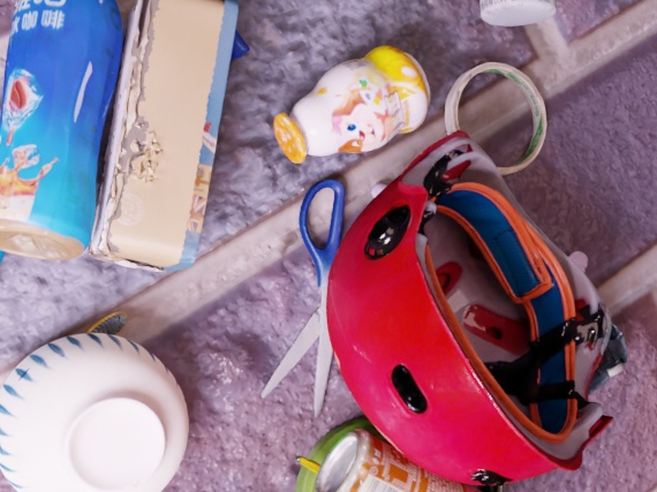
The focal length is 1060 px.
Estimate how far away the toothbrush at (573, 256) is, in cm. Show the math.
Edges: (373, 186), (587, 263)
True size across the line of sight ≈ 17.4 cm
Size in pixels = √((587 − 373)² + (263 − 186)²) = 227 px
Distance = focal length × true size ÷ size in pixels = 1060 × 17.4 ÷ 227 = 81.3 cm
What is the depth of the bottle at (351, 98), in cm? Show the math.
Edges: (278, 145), (424, 72)
True size across the line of sight ≈ 11.3 cm
Size in pixels = √((424 − 278)² + (145 − 72)²) = 163 px
Distance = focal length × true size ÷ size in pixels = 1060 × 11.3 ÷ 163 = 73.5 cm
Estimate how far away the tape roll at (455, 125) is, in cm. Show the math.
Edges: (456, 79), (543, 146)
True size across the line of sight ≈ 8.5 cm
Size in pixels = √((543 − 456)² + (146 − 79)²) = 110 px
Distance = focal length × true size ÷ size in pixels = 1060 × 8.5 ÷ 110 = 81.9 cm
